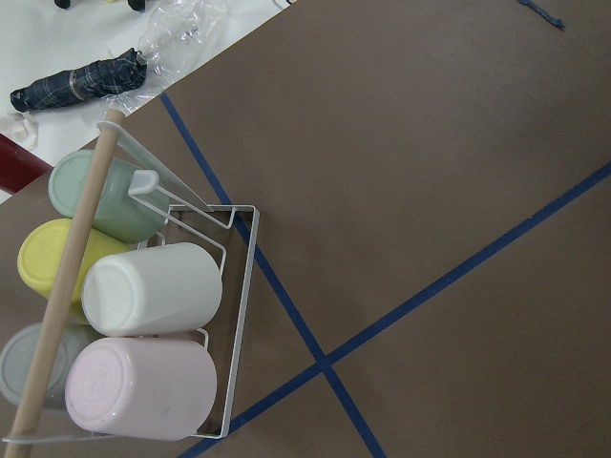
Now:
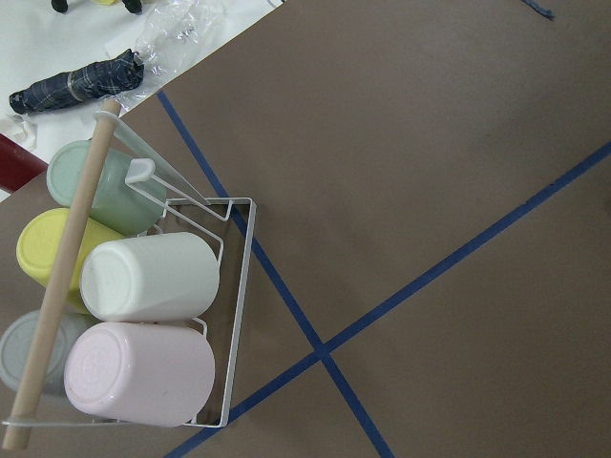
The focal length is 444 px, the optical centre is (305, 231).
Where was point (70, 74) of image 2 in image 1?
[72, 73]
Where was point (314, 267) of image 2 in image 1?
[317, 277]
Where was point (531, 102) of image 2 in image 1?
[539, 114]
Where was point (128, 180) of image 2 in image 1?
[131, 192]
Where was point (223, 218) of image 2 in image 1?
[226, 225]
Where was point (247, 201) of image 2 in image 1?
[251, 209]
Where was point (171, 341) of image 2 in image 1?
[173, 356]
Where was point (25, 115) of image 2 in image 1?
[26, 113]
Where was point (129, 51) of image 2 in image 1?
[132, 50]
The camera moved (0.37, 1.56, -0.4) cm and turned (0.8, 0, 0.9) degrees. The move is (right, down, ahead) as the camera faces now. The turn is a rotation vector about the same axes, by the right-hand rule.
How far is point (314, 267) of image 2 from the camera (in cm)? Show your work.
In image 1: (317, 277)
Lens distortion: small
Corrected for the turn = (317, 277) rotated by (-0.8, 0, -0.9) degrees = (318, 283)
Disparity in y = 283 - 267 = 16 px
Pixels from centre = 283 - 231 = 52 px
Depth = (focal length * move down - pixels from centre * move ahead) / disparity = (444 * 1.56 - 52 * (-0.4)) / 16 = (692.64 - (-20.8)) / 16 = 713.44 / 16 = 44.6 cm
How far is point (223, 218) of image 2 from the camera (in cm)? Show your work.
In image 1: (226, 225)
Lens distortion: small
Corrected for the turn = (226, 225) rotated by (-0.8, 0, -0.9) degrees = (226, 232)
Disparity in y = 232 - 218 = 14 px
Pixels from centre = 232 - 231 = 1 px
Depth = (focal length * move down - pixels from centre * move ahead) / disparity = (444 * 1.56 - 1 * (-0.4)) / 14 = (692.64 - (-0.4)) / 14 = 693.04 / 14 = 49.5 cm
